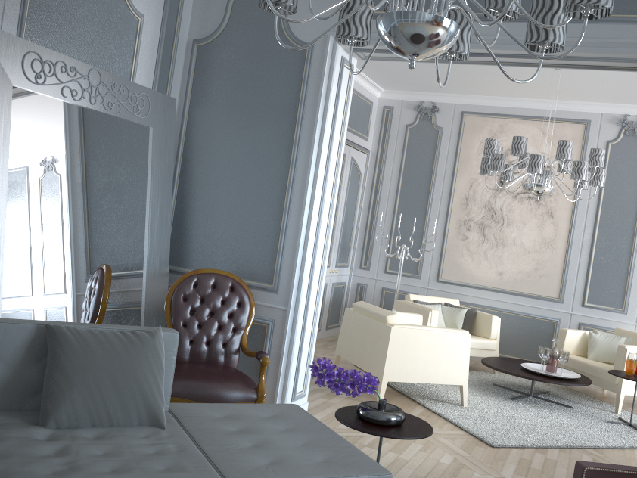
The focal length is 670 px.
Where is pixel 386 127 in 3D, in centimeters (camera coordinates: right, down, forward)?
(76, -124, 746)

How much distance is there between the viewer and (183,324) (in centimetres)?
366

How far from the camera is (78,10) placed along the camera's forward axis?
3321 millimetres

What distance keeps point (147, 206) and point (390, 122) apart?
4.15 meters

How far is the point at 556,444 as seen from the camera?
166 inches

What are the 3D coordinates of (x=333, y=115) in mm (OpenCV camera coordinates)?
(85, -711, 3850)

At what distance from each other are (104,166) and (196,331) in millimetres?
1001

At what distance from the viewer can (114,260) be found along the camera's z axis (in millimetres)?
3608

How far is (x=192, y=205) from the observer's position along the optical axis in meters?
4.10

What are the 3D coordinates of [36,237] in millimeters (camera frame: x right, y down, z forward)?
(-1300, -9, 3110)

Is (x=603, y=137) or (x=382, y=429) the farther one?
(x=603, y=137)

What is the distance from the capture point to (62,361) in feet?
7.50

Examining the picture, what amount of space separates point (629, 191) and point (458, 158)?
1708mm

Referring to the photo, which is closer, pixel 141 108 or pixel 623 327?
pixel 141 108

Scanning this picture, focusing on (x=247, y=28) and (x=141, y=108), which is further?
(x=247, y=28)

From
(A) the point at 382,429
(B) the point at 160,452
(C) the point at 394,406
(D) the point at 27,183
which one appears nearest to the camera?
(B) the point at 160,452

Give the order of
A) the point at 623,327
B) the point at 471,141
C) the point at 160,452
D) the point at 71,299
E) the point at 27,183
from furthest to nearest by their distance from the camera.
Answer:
the point at 471,141
the point at 623,327
the point at 71,299
the point at 27,183
the point at 160,452

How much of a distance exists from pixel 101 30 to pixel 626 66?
8.85 feet

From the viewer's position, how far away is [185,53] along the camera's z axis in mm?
4164

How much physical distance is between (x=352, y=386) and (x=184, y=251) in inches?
68.1

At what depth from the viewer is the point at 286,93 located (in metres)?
3.88

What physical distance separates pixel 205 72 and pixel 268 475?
272 centimetres

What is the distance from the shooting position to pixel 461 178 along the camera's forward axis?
711 cm
